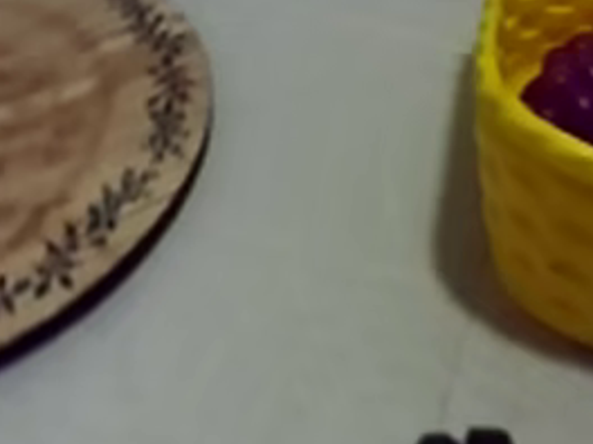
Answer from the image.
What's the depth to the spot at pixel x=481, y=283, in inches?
13.3 in
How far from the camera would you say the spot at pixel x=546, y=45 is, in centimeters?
43.0 cm
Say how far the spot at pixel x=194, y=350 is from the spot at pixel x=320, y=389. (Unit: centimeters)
4.8 cm
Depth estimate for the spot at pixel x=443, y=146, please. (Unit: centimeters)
39.4 cm
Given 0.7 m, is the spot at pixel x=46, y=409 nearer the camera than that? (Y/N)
Y
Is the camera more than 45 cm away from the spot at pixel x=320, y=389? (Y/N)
N
